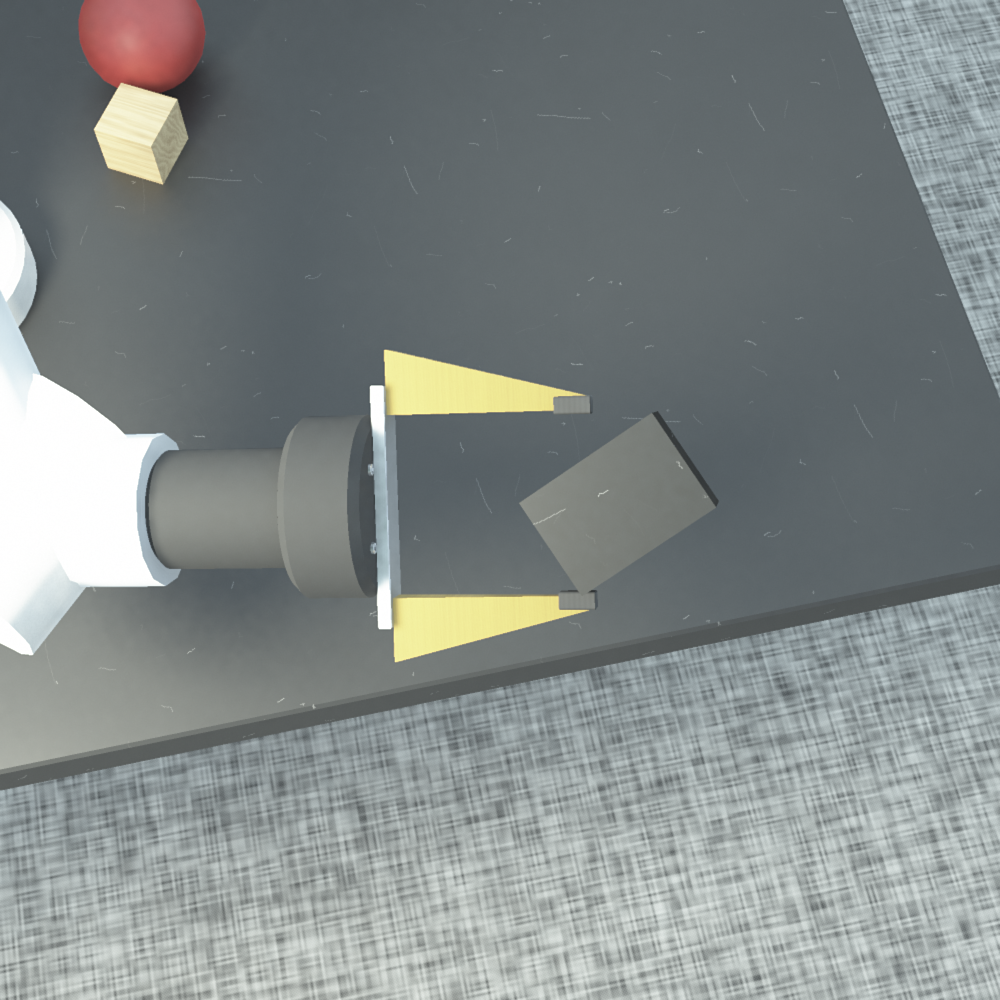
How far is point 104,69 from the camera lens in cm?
101.1

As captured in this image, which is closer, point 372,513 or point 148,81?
point 372,513

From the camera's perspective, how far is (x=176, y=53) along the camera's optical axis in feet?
3.30

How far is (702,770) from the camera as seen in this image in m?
1.72

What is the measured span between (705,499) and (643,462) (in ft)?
0.10

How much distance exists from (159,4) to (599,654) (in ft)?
1.56

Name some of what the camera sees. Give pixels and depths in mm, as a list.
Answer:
- cube (141, 133): 991 mm

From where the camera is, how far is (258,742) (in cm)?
173.9

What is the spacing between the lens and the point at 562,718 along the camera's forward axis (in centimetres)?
174.7

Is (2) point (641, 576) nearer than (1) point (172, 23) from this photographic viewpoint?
Yes

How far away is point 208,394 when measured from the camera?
3.138ft

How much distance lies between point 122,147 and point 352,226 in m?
0.15

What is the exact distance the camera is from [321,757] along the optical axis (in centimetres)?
173.2

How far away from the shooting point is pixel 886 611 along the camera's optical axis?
1796mm

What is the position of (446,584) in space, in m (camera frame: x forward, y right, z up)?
(0.903, -0.029, -0.047)

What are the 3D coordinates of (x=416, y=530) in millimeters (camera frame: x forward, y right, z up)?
(918, -47, -17)

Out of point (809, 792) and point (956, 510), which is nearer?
point (956, 510)

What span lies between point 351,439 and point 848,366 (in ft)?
1.25
